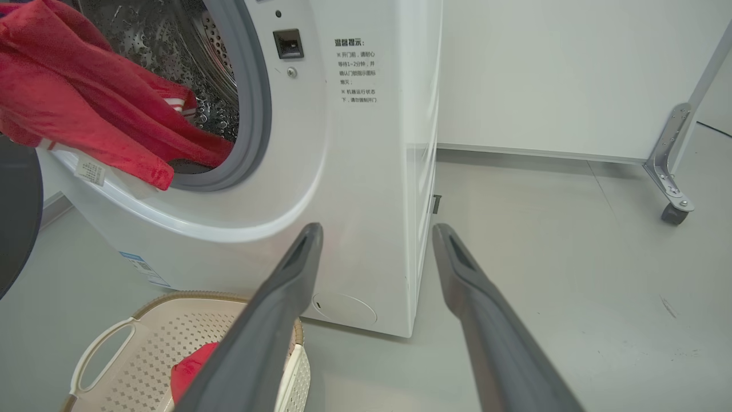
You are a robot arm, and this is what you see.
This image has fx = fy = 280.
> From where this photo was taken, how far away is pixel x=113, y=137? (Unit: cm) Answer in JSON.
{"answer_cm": 24.9}
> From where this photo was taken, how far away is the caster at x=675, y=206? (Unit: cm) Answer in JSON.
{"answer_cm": 59.0}
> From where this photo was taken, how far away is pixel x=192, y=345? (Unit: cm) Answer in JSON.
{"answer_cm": 46.4}
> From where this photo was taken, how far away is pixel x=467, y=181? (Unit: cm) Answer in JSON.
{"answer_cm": 81.6}
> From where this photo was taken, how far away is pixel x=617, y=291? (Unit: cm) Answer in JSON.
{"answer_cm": 51.3}
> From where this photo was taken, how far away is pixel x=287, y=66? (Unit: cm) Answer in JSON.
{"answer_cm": 23.0}
